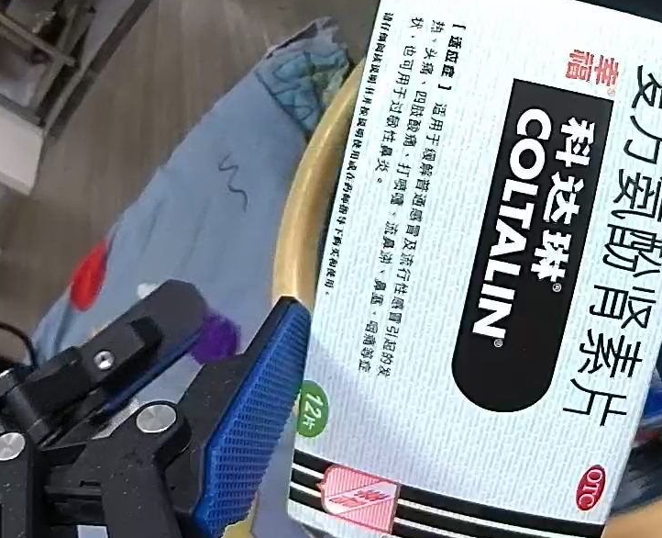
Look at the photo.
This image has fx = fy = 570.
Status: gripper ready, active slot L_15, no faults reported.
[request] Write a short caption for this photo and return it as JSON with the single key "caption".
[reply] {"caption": "A robot gripper beside a box of Coltalin tablets"}
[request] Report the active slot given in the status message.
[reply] Slot L_15
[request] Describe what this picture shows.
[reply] A black gripper with a blue textured pad is next to a white Coltalin medicine box with Chinese text, with a light-blue patterned cloth and a wood-toned curved rim behind it.
[request] Compute the depth difference, the spot at pixel (x=200, y=9) minus the white medicine box located at (x=501, y=285). Give it in m.
[reply] by 1.182 metres
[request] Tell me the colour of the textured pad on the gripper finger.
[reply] The textured pad is blue.
